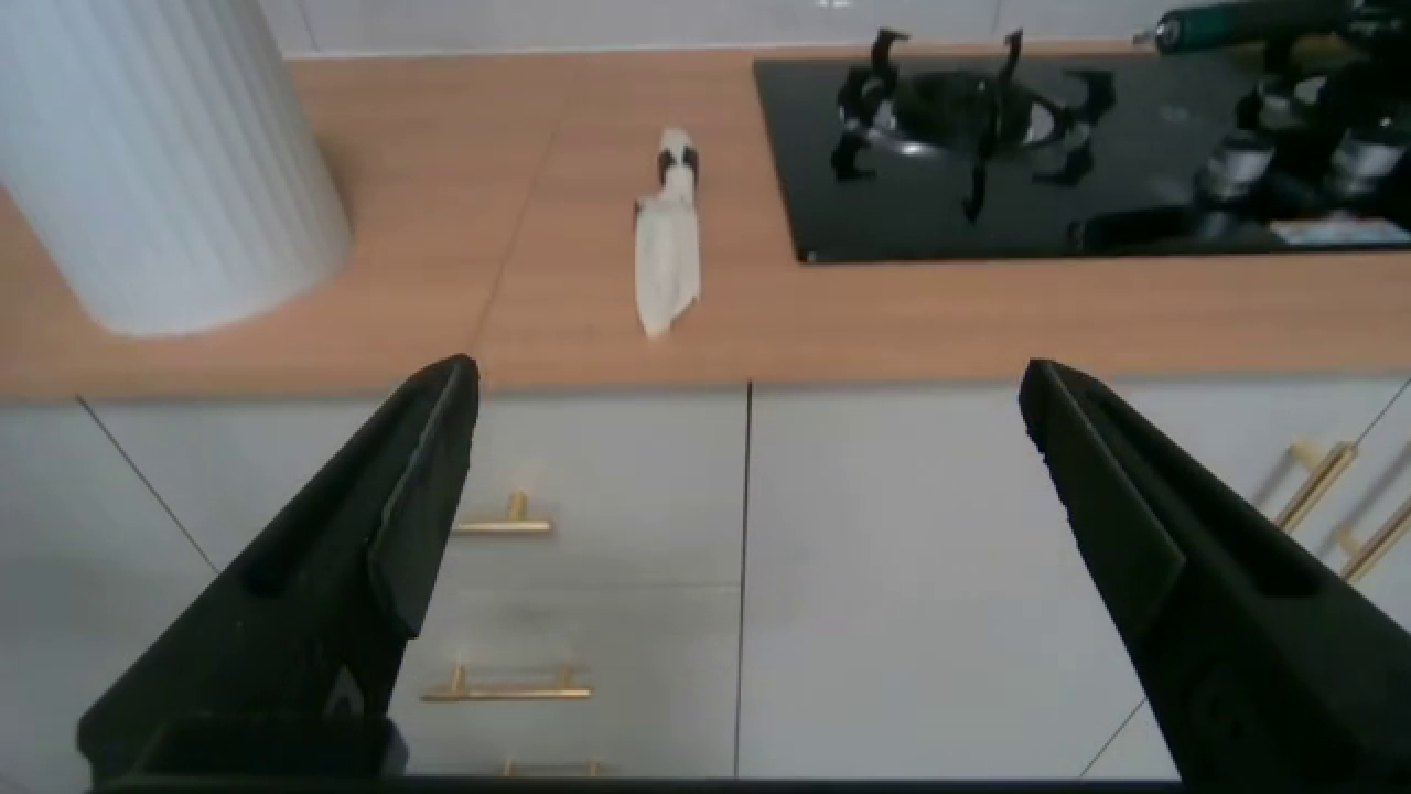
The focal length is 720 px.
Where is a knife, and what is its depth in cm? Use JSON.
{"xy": [669, 261], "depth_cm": 44.6}
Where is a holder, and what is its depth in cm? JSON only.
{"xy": [153, 153], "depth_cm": 35.2}
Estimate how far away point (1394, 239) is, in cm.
47.2
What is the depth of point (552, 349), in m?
0.400
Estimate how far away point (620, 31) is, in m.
0.836
